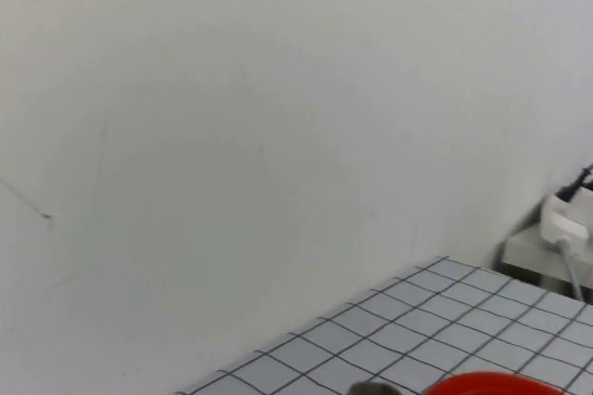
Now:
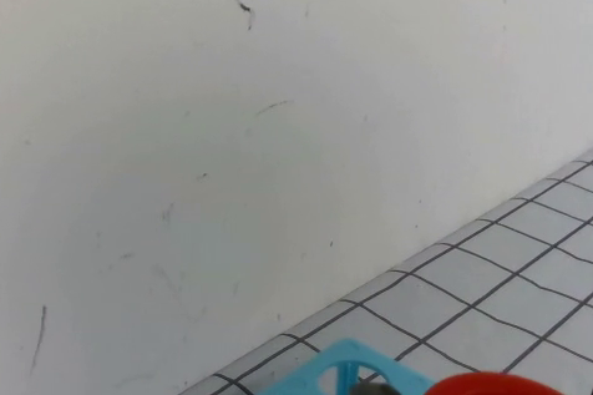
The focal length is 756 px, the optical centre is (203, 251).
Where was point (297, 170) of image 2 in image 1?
[88, 321]
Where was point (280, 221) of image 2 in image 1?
[76, 358]
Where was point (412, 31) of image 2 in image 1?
[181, 223]
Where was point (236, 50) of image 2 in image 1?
[35, 243]
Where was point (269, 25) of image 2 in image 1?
[61, 226]
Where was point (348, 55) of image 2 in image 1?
[127, 241]
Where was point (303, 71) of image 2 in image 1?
[90, 254]
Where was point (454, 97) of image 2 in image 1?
[221, 265]
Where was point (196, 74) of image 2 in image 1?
[3, 260]
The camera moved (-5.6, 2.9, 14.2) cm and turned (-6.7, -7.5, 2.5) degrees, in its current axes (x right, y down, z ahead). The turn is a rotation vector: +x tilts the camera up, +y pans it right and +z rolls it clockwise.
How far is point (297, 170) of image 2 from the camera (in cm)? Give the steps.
Match in image 1: (88, 321)
Lens distortion: small
Corrected for the turn = (88, 321) rotated by (6.7, 7.5, -2.5) degrees = (189, 235)
Disparity in x = 189 - 297 = -108 px
Pixels from centre = 189 - 203 = -14 px
Depth = (focal length * move right - pixels from centre * move ahead) / disparity = (756 * (-5.6) - (-14) * 14.2) / (-108) = (-4233.6 - (-198.8)) / (-108) = -4034.8 / (-108) = 37.4 cm
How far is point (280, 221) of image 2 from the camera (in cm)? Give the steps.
Match in image 1: (76, 358)
Lens distortion: small
Corrected for the turn = (76, 358) rotated by (6.7, 7.5, -2.5) degrees = (180, 271)
Disparity in x = 180 - 280 = -100 px
Pixels from centre = 180 - 203 = -23 px
Depth = (focal length * move right - pixels from centre * move ahead) / disparity = (756 * (-5.6) - (-23) * 14.2) / (-100) = (-4233.6 - (-326.6)) / (-100) = -3907 / (-100) = 39.1 cm
